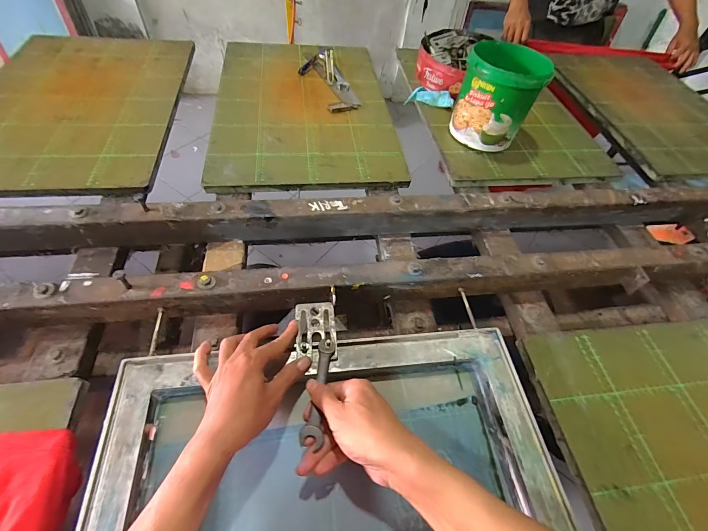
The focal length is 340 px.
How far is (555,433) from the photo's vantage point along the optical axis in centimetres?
43.0

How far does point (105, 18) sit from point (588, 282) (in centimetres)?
284.2

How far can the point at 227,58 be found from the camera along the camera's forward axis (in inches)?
35.53

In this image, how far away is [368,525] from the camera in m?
0.349

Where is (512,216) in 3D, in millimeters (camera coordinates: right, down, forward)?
(291, -90, 620)

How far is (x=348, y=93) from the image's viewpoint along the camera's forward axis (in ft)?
2.747

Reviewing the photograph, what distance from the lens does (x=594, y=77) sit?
111.7cm

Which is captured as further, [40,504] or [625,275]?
[625,275]

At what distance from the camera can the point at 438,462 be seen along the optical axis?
0.959 ft

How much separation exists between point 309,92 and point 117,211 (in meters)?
0.527

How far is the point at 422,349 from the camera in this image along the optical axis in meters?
0.441

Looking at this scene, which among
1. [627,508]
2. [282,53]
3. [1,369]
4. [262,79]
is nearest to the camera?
[627,508]

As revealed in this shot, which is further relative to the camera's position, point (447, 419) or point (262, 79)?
point (262, 79)

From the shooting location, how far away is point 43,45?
845 millimetres

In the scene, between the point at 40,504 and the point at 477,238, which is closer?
the point at 40,504

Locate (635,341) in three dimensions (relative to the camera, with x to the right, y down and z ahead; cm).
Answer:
(40.9, 11.0, 49.1)

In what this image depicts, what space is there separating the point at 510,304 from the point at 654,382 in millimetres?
206

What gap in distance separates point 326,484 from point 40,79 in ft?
3.452

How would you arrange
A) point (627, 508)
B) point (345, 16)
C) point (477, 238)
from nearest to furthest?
1. point (627, 508)
2. point (477, 238)
3. point (345, 16)

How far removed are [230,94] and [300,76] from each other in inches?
7.65

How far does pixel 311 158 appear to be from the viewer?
688mm

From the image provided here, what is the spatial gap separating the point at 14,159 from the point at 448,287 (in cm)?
77.4

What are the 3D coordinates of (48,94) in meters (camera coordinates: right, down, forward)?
(-0.682, -0.382, 0.757)
